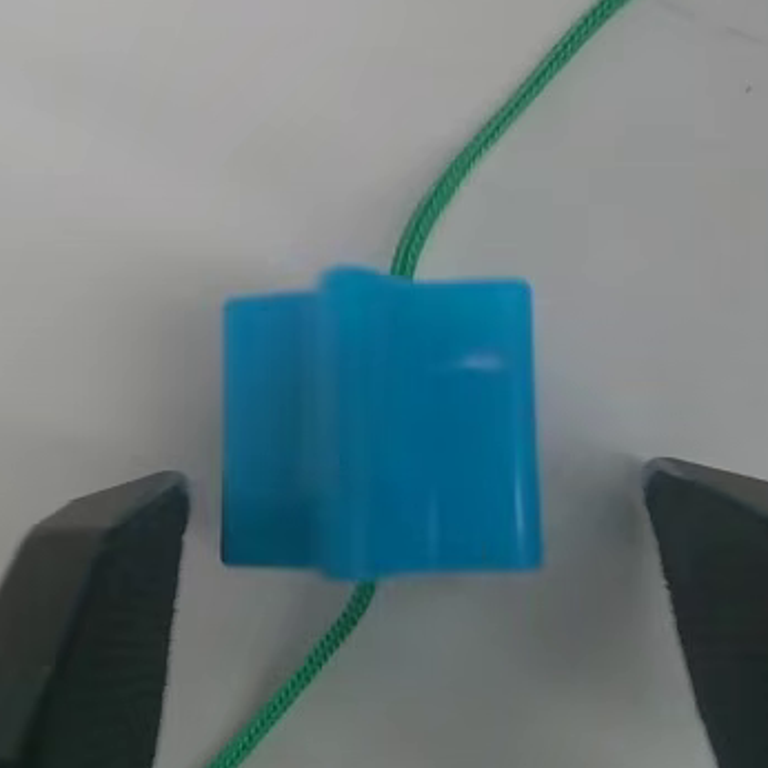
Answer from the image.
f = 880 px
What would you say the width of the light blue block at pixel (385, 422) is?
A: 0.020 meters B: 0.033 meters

B

